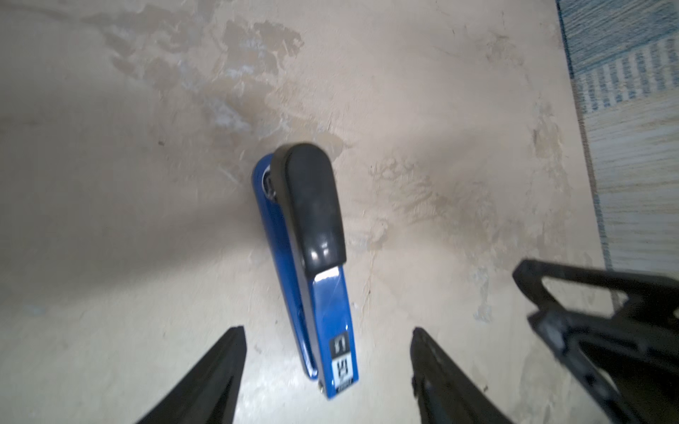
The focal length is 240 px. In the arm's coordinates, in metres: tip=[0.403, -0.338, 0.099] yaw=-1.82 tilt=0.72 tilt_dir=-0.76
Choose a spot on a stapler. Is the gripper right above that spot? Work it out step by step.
Stapler: pixel (293, 178)
Spot straight below the gripper: (278, 297)
Gap right in the image: about -0.009 m, ignoring height (the point only appears right of the landing spot because of the viewpoint)
Gap up in the image: about 0.065 m
Image right, in the arm's axes = (cos(yaw), sin(yaw)) = (cos(-1.82), sin(-1.82)) = (-0.247, -0.969)
Image up, in the arm's axes = (-sin(yaw), cos(yaw)) = (0.969, -0.247)
Move = gap right * image right + gap up * image up = -0.009 * (-0.247, -0.969) + 0.065 * (0.969, -0.247) = (0.065, -0.007) m
Target = tip + move = (0.403, -0.338) + (0.065, -0.007) = (0.468, -0.345) m
Distance to move = sqrt(0.065^2 + (-0.007)^2) = 0.065 m
Lined up (within 0.02 m)? 0.065 >= 0.02, so no
